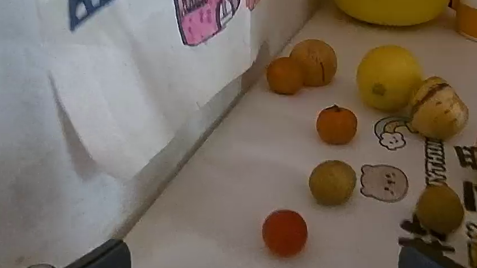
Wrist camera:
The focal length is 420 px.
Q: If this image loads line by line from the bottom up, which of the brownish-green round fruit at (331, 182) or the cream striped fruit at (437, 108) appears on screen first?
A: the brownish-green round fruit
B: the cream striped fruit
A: A
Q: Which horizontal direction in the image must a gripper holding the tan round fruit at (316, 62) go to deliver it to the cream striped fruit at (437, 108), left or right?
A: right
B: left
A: A
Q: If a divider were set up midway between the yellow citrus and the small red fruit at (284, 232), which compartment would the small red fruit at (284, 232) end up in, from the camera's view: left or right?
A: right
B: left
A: B
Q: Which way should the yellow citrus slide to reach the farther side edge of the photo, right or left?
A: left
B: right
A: A
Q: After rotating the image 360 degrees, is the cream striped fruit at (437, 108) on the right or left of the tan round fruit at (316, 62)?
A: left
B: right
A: B
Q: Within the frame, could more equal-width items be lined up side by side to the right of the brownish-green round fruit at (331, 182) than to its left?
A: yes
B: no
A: B
